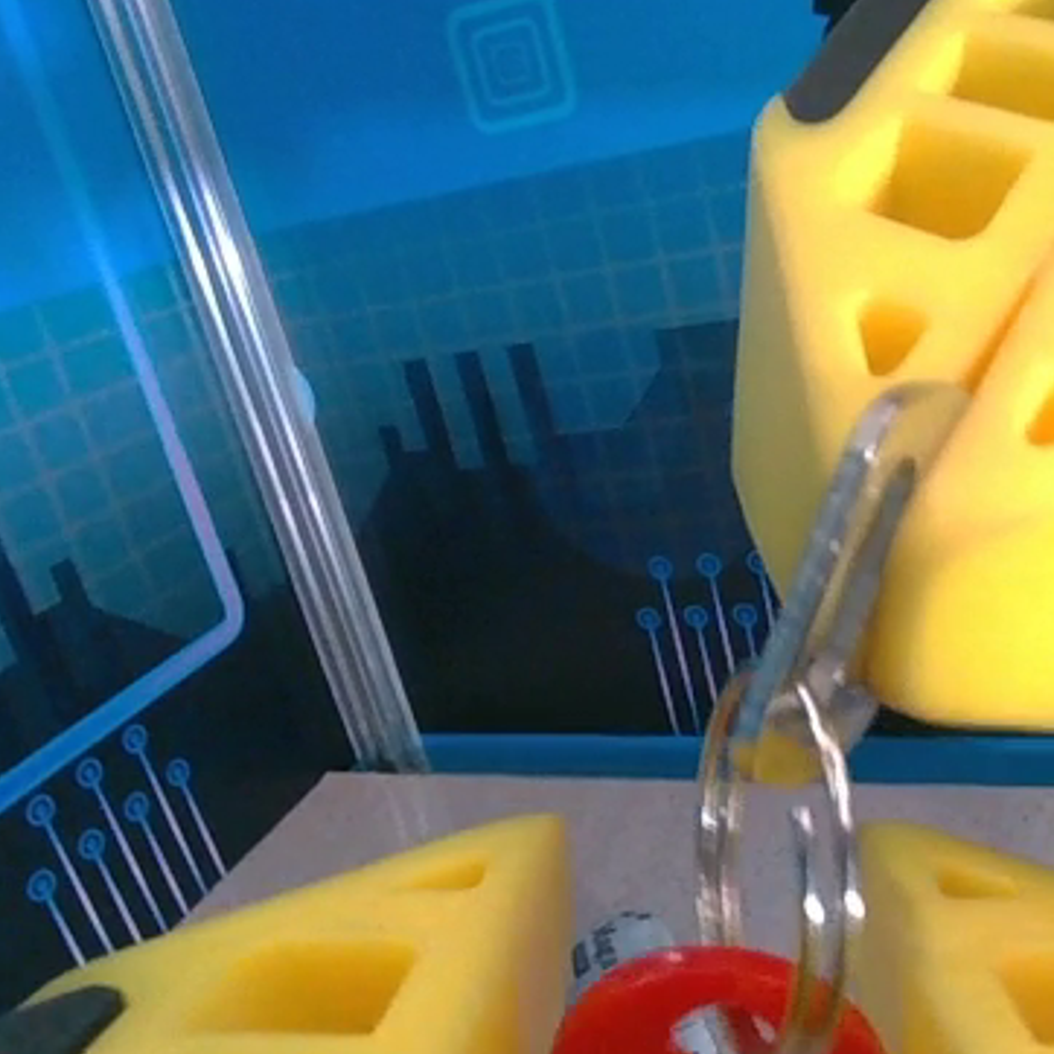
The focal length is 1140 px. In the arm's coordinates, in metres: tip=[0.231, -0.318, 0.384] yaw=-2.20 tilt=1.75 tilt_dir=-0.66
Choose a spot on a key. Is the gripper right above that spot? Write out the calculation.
Key: pixel (845, 554)
Spot straight below the gripper: (728, 962)
Offset right in the picture ≈ 0.016 m
Offset up in the picture ≈ -0.020 m (measured in the arm's xy plane; from this camera angle, the point appears above the landing spot)
Picture right, in the arm's axes = (cos(yaw), sin(yaw)) = (cos(-2.20), sin(-2.20)) = (-0.589, -0.808)
Picture up, in the arm's axes = (-sin(yaw), cos(yaw)) = (0.808, -0.589)
Move = offset right × picture right + offset up × picture up = 0.016 × (-0.589, -0.808) + (-0.020) × (0.808, -0.589) = (-0.026, -0.001) m
New position = tip + move = (0.231, -0.318) + (-0.026, -0.001) = (0.205, -0.319) m
Distance to move = √((-0.026)² + (-0.001)²) = 0.026 m
Lined up (within 0.02 m)? 0.026 ≥ 0.02, so no
